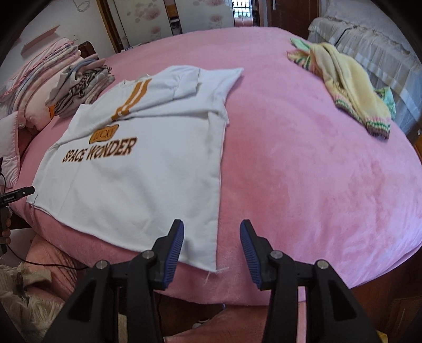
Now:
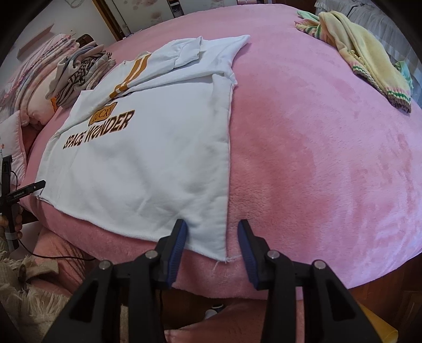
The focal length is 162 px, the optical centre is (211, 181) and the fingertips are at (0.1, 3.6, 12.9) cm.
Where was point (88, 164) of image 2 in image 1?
[92, 183]
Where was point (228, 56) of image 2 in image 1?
[223, 93]
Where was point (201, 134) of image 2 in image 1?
[198, 169]
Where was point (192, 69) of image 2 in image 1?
[190, 103]
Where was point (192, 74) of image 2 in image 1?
[190, 109]
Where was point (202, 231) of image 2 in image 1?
[196, 247]
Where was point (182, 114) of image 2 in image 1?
[182, 149]
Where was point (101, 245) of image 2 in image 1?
[103, 257]
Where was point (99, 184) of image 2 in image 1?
[105, 203]
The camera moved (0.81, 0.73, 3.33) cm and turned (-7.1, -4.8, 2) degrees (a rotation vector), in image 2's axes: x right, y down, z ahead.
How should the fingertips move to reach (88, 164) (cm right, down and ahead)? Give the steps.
In image 1: (92, 183)
Lens distortion: too large to triangulate
Depth by eye ≈ 17.8 cm
Right of the camera ≈ -17.3 cm
Down from the camera ≈ -2.5 cm
Offset = (right, down, depth) − fingertips = (-17.3, -2.5, 17.8) − (0.1, 3.6, 12.9) = (-17.4, -6.1, 4.9) cm
Would the fingertips close on that exact spot? no
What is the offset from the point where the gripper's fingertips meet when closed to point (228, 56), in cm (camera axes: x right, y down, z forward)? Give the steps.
In image 1: (223, 93)
Lens distortion: too large to triangulate
Depth by eye ≈ 18.5 cm
Right of the camera ≈ 2.5 cm
Down from the camera ≈ -18.6 cm
Offset = (right, down, depth) − fingertips = (2.5, -18.6, 18.5) − (0.1, 3.6, 12.9) = (2.4, -22.2, 5.6) cm
Would the fingertips close on that exact spot? no
